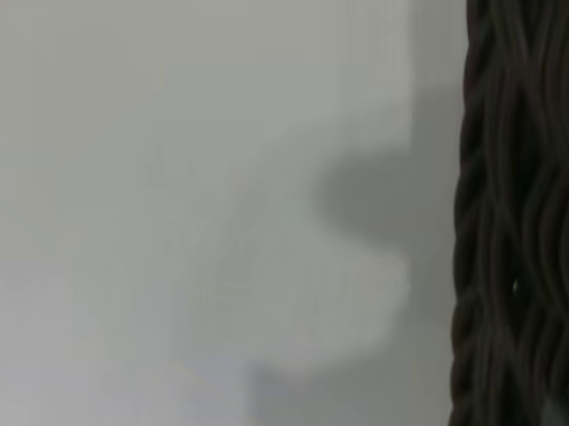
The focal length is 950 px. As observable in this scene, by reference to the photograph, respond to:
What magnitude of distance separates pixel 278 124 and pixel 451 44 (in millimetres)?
64

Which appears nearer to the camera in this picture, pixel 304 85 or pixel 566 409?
pixel 566 409

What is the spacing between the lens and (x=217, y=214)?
0.34 m

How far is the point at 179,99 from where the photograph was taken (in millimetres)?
343

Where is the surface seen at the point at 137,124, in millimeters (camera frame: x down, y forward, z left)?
(-32, 347, 54)

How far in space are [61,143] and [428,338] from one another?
6.00 inches

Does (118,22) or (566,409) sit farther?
(118,22)

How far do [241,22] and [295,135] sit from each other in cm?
4.5

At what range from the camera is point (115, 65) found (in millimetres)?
350

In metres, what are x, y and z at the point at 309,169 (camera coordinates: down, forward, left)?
(-0.015, 0.329, -0.009)

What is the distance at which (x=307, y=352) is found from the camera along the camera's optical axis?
0.33 m

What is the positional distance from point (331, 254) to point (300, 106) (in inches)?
2.08

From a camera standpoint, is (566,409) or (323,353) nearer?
(566,409)

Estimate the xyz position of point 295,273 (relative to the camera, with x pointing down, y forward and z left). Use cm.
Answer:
(2.1, 32.9, -0.4)

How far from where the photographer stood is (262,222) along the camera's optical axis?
1.090 feet

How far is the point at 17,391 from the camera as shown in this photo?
355mm

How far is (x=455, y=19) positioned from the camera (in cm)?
32.0

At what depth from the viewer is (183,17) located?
344 mm

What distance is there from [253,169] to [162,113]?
0.133 ft

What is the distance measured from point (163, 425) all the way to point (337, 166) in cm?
11.2

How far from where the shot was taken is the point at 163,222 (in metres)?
0.34
